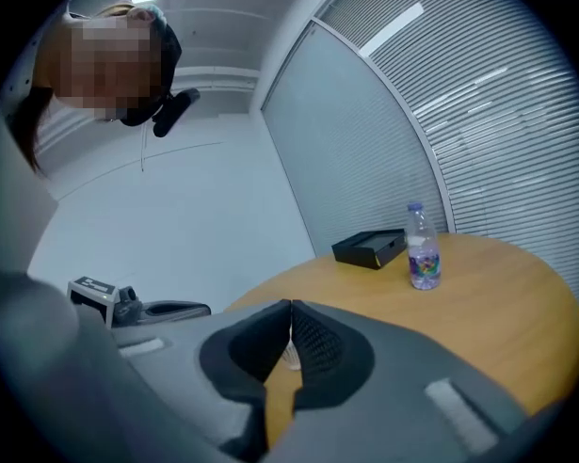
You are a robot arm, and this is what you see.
**the depth at point (207, 144)? Measure in inches. No need to be exact. Reply in plain English.**
From the lens, point (207, 144) is about 52 inches away.

**Please report the distance between the lens and point (210, 228). Measure in inches. No need to be exact. Reply in plain English.**
From where the picture was taken, point (210, 228) is about 47 inches away.

**Determine the additional camera distance of point (394, 190) over point (406, 312). Measure in inches. No need to be exact. Reply in plain English.**
Along the viewing axis, point (394, 190) lies beyond point (406, 312) by 16 inches.

**Compared with point (296, 250), is point (213, 262) farther from the camera?**
nope

**Estimate depth: point (164, 166). Measure in inches. No need to be exact. Reply in plain English.**
The camera is separated from point (164, 166) by 43 inches.

